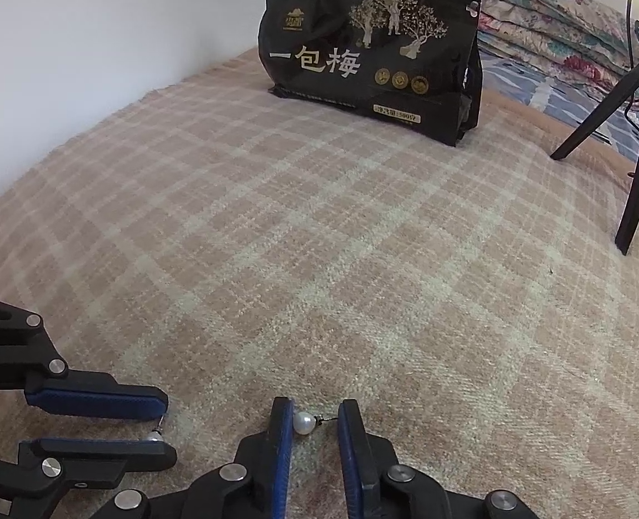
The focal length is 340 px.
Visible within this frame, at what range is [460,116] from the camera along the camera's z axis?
10.27 inches

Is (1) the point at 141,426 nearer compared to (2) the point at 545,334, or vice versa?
(1) the point at 141,426

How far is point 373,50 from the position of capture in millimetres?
274

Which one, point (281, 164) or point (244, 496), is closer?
point (244, 496)

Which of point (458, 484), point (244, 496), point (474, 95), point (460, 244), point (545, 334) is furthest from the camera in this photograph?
point (474, 95)

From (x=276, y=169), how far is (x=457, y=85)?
163mm

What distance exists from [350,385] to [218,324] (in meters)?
0.066

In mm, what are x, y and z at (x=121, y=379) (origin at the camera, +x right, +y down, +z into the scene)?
(-92, 52, 131)

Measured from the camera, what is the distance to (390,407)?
0.392ft

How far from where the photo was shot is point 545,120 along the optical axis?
1.165 ft

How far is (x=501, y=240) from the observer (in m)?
0.185

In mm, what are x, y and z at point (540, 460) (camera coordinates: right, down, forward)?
(90, 75, 97)

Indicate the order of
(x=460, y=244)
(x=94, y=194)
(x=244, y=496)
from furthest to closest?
1. (x=94, y=194)
2. (x=460, y=244)
3. (x=244, y=496)

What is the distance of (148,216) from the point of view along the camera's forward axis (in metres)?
0.212

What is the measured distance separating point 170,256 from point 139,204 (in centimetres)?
7.2

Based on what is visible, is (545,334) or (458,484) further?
(545,334)

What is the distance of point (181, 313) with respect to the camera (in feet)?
0.508

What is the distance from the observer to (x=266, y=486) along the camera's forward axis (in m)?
0.067

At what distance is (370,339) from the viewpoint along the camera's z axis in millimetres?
142

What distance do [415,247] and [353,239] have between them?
3.4cm

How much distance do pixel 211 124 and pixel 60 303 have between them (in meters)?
0.223

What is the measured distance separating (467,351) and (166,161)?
0.264 meters

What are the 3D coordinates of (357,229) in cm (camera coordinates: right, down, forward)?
(2.1, -1.7, 19.2)
